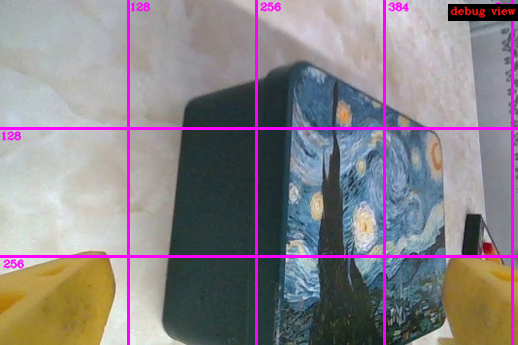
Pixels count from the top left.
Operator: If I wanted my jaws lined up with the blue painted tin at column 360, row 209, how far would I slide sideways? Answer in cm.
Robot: 3.9 centimetres to the right.
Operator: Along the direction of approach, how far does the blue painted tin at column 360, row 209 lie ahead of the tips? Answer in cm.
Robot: 7.9 centimetres.
